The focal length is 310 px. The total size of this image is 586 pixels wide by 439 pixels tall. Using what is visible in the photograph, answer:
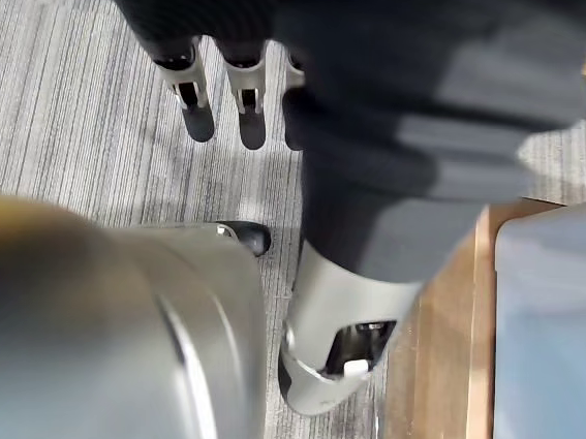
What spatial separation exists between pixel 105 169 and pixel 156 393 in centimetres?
54.4

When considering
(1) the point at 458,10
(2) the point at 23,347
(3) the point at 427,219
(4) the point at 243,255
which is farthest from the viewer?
(4) the point at 243,255

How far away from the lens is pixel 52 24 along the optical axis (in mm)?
573

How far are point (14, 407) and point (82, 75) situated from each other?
0.65 m

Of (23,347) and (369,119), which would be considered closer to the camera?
(369,119)

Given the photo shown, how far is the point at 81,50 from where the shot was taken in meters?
0.57

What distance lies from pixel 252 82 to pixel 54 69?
62.1 cm

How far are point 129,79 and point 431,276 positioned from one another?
2.170ft

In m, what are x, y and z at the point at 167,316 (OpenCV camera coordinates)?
(-0.052, 0.040, 0.130)

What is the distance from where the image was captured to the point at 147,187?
0.56m

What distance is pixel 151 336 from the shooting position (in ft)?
0.40

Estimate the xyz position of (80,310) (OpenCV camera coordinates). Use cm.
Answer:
(-7.6, 3.3, 11.2)

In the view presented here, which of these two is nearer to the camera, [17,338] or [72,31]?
[17,338]

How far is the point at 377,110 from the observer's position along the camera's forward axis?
0.199ft

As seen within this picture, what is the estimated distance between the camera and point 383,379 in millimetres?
569

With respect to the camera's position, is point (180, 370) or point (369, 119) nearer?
point (369, 119)

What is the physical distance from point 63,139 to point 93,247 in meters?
0.55

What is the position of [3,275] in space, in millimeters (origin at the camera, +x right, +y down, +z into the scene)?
(-96, 19, 103)

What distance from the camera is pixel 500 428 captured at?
0.41m

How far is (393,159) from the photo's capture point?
64 millimetres

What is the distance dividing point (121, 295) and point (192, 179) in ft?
1.58

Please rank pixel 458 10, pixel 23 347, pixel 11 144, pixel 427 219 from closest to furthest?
pixel 458 10, pixel 427 219, pixel 23 347, pixel 11 144

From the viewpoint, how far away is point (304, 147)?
2.96 inches
